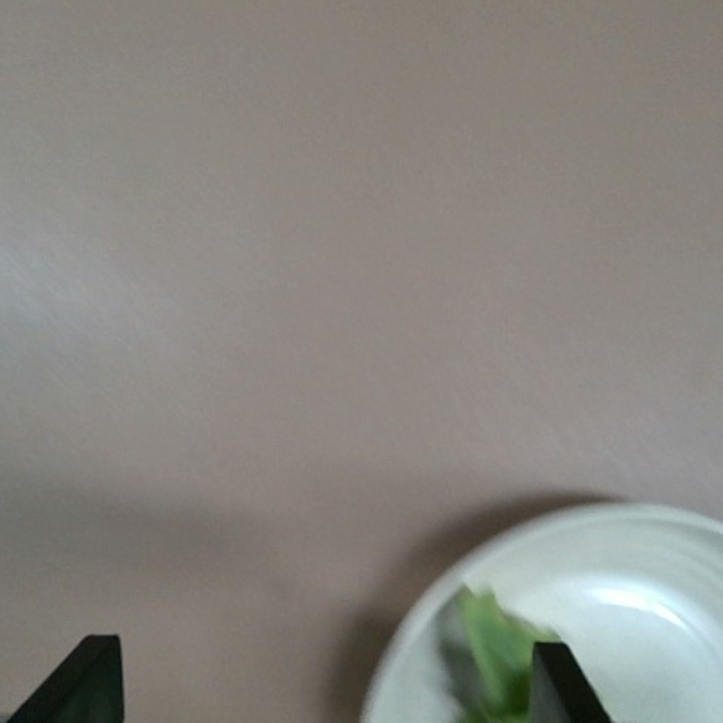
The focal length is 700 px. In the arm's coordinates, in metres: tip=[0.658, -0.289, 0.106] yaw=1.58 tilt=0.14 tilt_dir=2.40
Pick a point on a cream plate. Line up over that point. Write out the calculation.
Cream plate: at (702, 644)
Where the gripper would land: (319, 574)
Offset right in the image ≈ 0.154 m
Offset up in the image ≈ -0.033 m
Image right, in the arm's axes = (cos(yaw), sin(yaw)) = (cos(1.58), sin(1.58)) = (-0.009, 1.000)
Image up, in the arm's axes = (-sin(yaw), cos(yaw)) = (-1.000, -0.009)
Move = offset right × image right + offset up × image up = 0.154 × (-0.009, 1.000) + (-0.033) × (-1.000, -0.009) = (0.032, 0.154) m
Target = tip + move = (0.658, -0.289) + (0.032, 0.154) = (0.690, -0.135) m
Length of the move = √(0.032² + 0.154²) = 0.157 m
Lined up already (within 0.02 m)? 0.157 ≥ 0.02, so no
